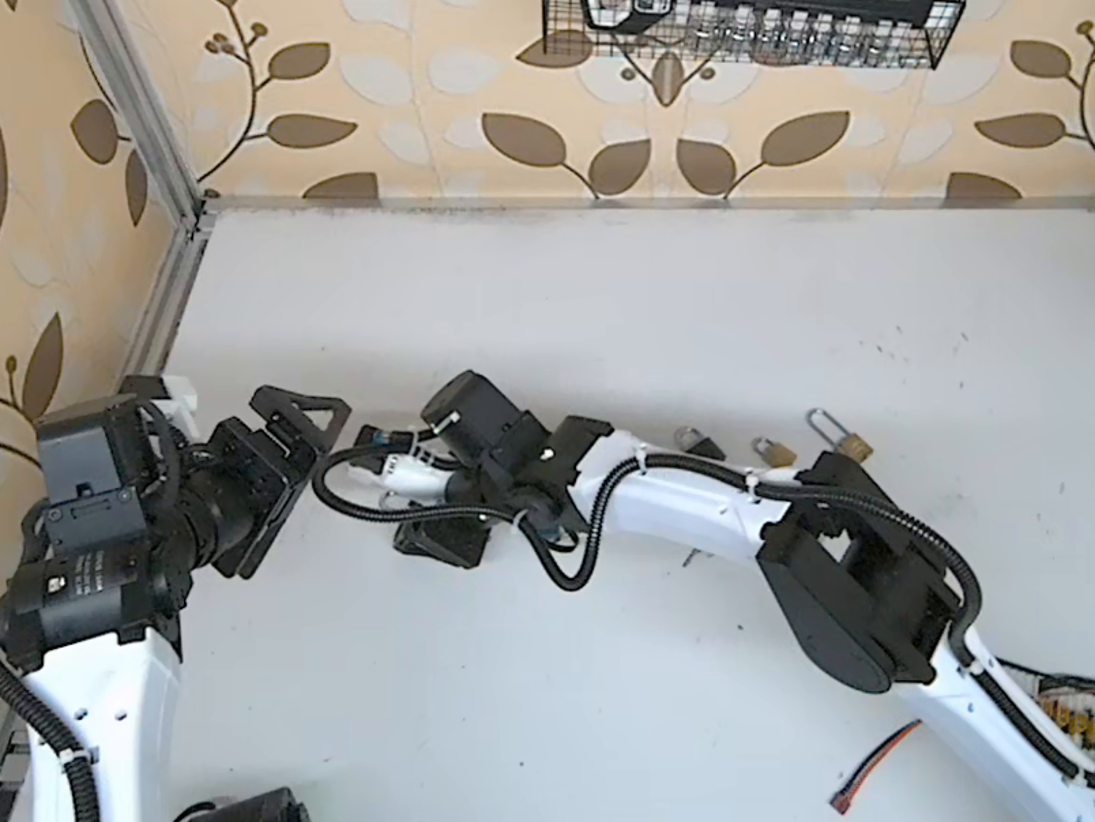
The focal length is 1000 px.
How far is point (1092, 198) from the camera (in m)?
1.26
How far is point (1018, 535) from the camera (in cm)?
94.9
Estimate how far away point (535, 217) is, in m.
1.23
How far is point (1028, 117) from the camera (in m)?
1.16
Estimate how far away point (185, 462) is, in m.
0.65
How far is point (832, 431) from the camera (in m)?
1.02
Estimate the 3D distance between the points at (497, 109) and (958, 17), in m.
0.52
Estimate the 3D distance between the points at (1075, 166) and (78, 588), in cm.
114.4
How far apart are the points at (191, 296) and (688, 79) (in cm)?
62.4
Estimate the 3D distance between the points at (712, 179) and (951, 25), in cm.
41.6
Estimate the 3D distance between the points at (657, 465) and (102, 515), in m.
0.34
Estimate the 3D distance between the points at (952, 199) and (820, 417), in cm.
41.2
